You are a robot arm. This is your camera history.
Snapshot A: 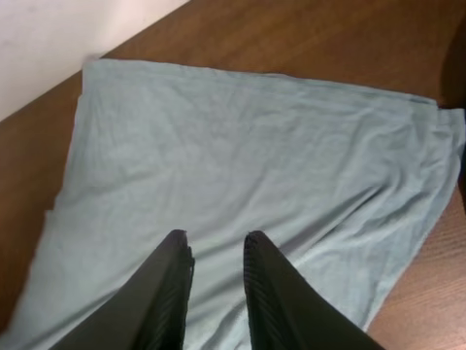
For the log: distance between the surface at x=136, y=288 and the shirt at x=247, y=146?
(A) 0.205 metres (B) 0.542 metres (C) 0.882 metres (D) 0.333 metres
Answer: D
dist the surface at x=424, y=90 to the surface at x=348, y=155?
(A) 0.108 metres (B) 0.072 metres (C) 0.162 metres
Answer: A
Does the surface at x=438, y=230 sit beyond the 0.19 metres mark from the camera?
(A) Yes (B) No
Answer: A
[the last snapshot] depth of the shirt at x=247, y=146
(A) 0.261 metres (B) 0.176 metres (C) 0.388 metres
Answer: C
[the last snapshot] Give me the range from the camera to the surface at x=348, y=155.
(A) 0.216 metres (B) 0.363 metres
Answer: B
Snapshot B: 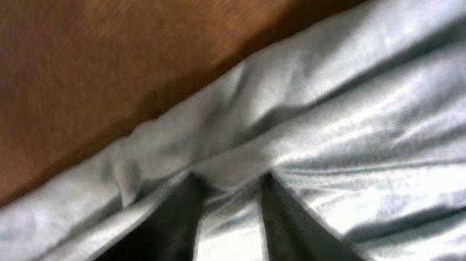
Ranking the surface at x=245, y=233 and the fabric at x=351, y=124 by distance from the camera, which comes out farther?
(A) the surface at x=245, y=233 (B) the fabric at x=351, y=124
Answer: A
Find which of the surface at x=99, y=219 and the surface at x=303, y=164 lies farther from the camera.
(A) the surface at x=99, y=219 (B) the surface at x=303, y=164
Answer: A
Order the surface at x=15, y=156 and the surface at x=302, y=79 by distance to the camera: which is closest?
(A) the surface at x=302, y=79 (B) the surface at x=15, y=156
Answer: A
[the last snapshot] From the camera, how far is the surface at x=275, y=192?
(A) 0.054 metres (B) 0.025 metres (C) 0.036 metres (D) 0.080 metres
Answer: D
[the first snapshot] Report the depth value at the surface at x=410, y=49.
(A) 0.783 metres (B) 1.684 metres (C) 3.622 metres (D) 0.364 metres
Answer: D
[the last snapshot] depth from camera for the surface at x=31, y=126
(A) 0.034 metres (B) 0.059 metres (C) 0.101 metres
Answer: C
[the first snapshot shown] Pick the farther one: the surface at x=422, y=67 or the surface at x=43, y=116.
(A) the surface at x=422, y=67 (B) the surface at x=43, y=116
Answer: B
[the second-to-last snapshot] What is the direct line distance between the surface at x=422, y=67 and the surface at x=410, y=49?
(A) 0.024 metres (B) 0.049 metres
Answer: A
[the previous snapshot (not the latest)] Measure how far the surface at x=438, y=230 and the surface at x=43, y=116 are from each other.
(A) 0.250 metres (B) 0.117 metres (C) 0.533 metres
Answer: C
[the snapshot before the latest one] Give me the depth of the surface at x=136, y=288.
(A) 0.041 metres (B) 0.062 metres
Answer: B
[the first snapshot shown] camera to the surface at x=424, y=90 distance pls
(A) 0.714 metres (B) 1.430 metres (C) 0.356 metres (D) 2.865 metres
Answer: C
